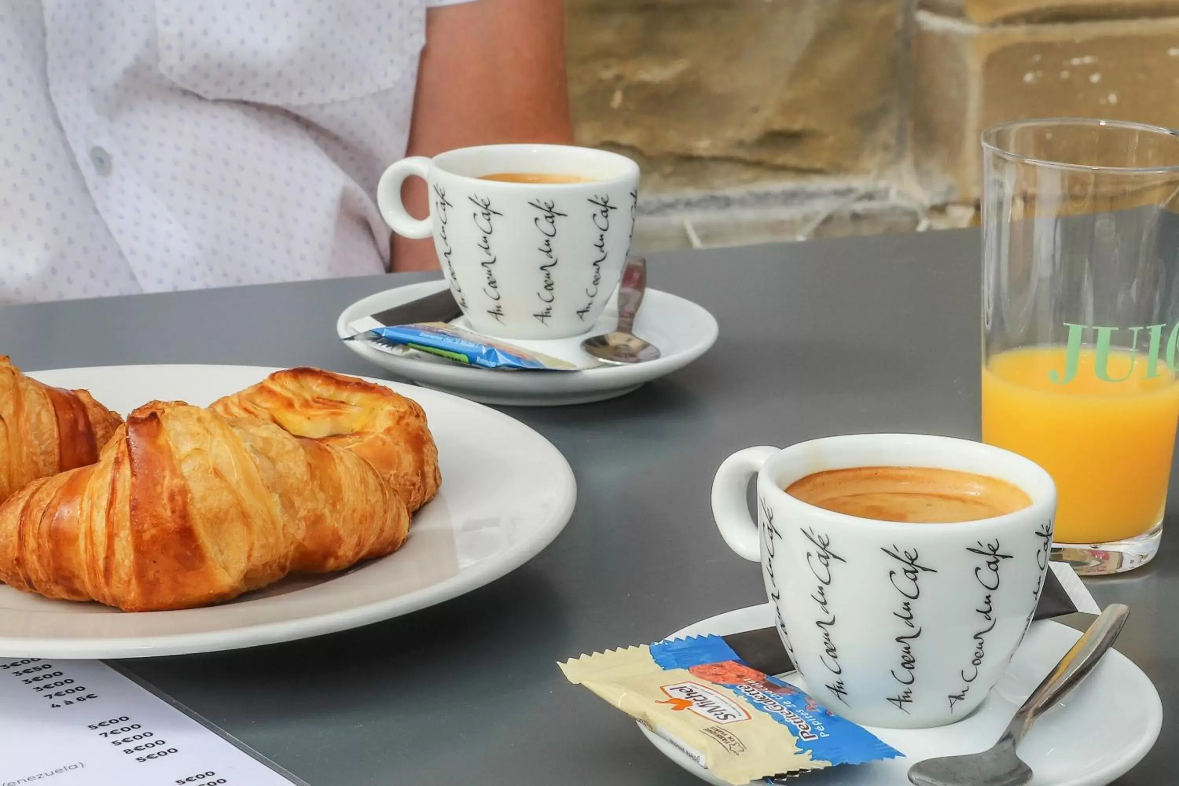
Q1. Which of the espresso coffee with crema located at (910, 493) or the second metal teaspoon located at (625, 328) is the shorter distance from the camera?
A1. the espresso coffee with crema

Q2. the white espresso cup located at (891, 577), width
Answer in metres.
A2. approx. 0.081 metres

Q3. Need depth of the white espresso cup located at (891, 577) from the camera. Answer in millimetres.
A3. approx. 596 millimetres

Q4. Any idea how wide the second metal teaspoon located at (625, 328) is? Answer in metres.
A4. approx. 0.030 metres

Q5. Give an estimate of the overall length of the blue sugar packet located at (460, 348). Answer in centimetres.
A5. approx. 9.1 centimetres

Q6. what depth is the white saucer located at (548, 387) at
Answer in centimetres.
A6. approx. 85.7 centimetres

